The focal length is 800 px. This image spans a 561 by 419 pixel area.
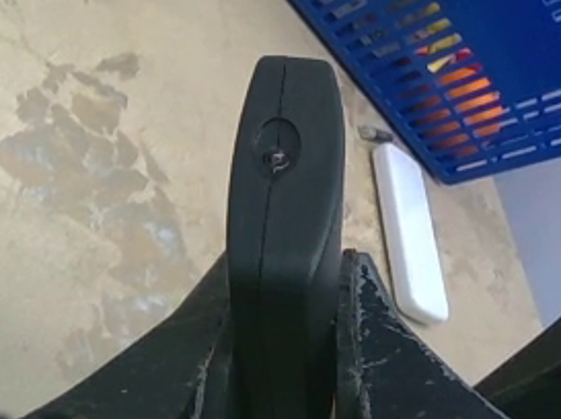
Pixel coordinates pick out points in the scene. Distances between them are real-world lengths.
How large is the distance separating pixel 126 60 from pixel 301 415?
12.52 inches

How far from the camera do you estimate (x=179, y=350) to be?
98 millimetres

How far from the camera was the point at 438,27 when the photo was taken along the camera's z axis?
0.571 m

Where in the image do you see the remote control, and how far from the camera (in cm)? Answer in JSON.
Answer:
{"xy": [288, 192], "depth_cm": 9.7}

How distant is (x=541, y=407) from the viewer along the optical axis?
0.195 meters

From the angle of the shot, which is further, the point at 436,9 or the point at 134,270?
the point at 436,9

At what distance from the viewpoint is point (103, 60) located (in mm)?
389

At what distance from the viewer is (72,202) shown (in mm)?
341

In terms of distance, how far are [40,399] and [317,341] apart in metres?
0.219

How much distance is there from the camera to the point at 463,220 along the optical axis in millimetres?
724

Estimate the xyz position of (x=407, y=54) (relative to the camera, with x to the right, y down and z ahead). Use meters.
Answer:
(0.097, -0.118, 0.595)

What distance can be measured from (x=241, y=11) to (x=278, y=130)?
436 millimetres

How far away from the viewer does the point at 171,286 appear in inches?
14.66

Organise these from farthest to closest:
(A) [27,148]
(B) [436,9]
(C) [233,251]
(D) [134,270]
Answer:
1. (B) [436,9]
2. (D) [134,270]
3. (A) [27,148]
4. (C) [233,251]

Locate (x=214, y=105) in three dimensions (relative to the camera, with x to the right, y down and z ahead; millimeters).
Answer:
(-37, -59, 454)

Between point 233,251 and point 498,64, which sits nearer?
point 233,251

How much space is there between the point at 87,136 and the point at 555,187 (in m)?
0.604

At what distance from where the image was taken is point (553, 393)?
0.192 m
